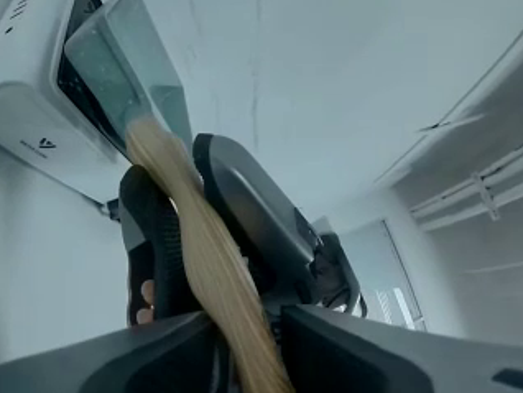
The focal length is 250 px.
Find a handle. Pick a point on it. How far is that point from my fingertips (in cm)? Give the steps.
Where the fingertips would meet: at (262, 306), depth ≈ 11.0 cm
Handle: at (211, 278), depth ≈ 9.0 cm
Ahead = object depth - fingertip depth = 9.0 - 11.0 = -2.0 cm
Right of the fingertips ≈ -2.1 cm
Down from the fingertips ≈ -2.1 cm
Total distance = √(ahead² + right² + down²) = √((-2.0)² + (-2.1)² + (-2.1)²) = 3.6 cm
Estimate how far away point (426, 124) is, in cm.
108.5
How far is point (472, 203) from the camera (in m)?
1.506
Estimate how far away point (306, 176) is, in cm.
123.2
